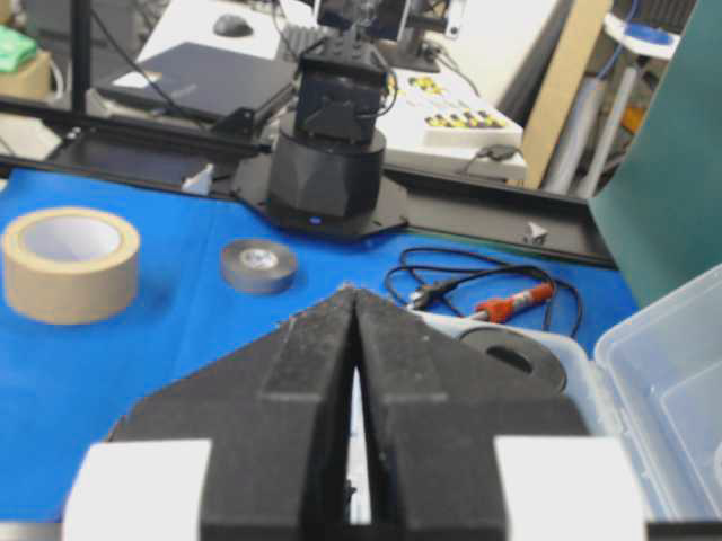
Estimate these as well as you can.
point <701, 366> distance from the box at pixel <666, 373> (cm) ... 2.6
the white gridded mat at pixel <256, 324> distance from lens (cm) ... not in this picture
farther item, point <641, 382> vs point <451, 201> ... point <451, 201>
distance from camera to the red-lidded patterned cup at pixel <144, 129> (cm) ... not in frame
